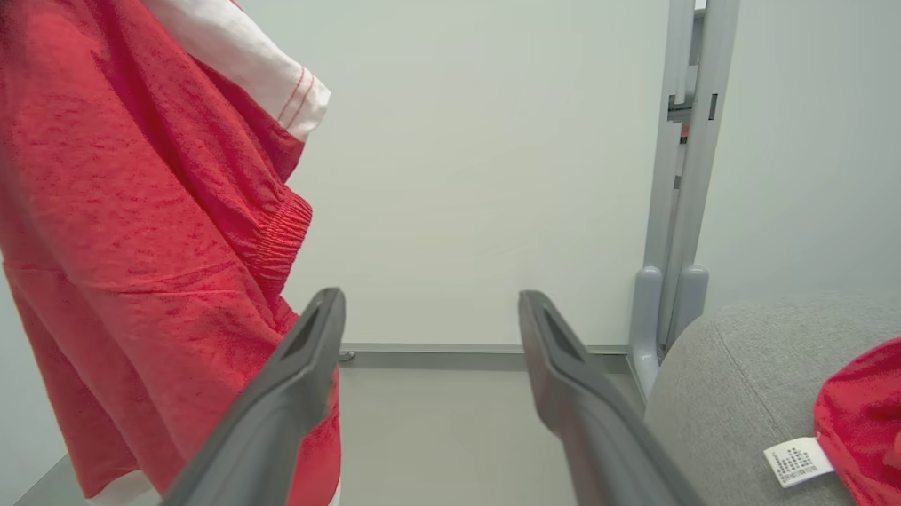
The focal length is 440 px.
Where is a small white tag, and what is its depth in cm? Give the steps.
Position in the image: (797, 459)
Endpoints: (772, 469), (823, 451)
Apparent size = sqrt((823 - 772)^2 + (469 - 451)^2) = 54 px
Physical size ≈ 2.9 cm
Depth = focal length * physical size / apparent size = 440 * 2.9 / 54 = 23.6 cm
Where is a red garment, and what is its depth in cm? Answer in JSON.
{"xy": [900, 406], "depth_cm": 23.8}
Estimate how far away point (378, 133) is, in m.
0.657
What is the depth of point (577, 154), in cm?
62.2
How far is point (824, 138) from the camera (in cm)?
54.9
